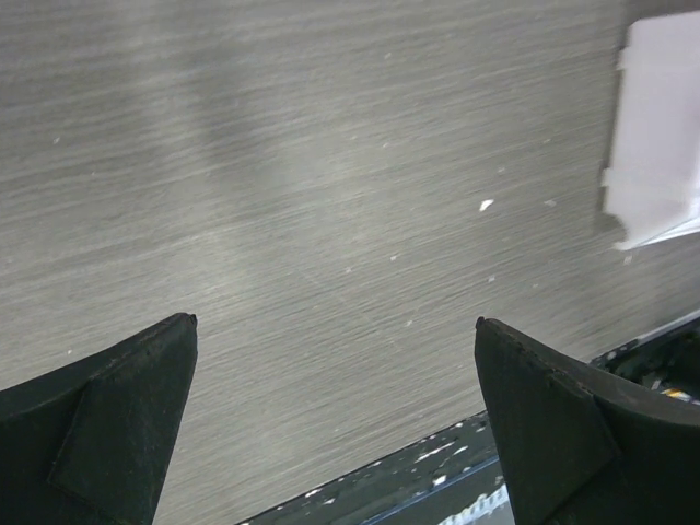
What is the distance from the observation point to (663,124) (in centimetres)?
34.2

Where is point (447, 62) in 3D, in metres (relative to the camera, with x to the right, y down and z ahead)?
(0.063, -0.129, 0.306)

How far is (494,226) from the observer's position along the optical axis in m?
0.365

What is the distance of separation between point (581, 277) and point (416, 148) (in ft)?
0.706

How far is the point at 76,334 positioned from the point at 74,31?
15.9 centimetres

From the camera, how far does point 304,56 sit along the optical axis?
0.268 metres

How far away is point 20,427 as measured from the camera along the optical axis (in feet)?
0.217

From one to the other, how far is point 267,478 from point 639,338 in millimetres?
397

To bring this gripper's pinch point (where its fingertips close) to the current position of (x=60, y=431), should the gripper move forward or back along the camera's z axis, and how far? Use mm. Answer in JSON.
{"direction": "back", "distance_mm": 73}

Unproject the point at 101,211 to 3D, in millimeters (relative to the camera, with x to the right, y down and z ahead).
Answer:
(-134, -27, 250)

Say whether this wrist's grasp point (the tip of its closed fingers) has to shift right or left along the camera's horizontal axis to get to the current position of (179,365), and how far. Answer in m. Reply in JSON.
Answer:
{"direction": "left", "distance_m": 0.043}

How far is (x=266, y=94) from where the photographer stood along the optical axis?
0.266 m

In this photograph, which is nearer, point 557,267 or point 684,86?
point 684,86

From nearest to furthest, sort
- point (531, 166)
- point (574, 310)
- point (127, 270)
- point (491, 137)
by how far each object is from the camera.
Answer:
point (127, 270), point (491, 137), point (531, 166), point (574, 310)

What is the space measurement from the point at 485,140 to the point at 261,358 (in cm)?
21.7

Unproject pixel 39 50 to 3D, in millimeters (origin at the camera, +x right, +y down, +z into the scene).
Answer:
(-146, -100, 218)

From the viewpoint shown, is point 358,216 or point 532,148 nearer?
point 358,216

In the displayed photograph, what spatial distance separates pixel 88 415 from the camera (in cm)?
8.4

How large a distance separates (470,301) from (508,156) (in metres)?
0.114

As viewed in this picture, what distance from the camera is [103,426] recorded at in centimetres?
8.9

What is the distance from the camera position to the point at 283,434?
345mm

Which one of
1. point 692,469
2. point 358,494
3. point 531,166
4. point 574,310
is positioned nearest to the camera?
point 692,469

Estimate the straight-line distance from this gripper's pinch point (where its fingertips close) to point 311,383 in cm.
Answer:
20.5

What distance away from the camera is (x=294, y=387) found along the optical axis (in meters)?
0.336

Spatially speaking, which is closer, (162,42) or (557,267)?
(162,42)

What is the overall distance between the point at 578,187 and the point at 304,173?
236 mm

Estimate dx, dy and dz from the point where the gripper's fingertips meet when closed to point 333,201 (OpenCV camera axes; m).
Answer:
(-0.006, -0.058, 0.154)
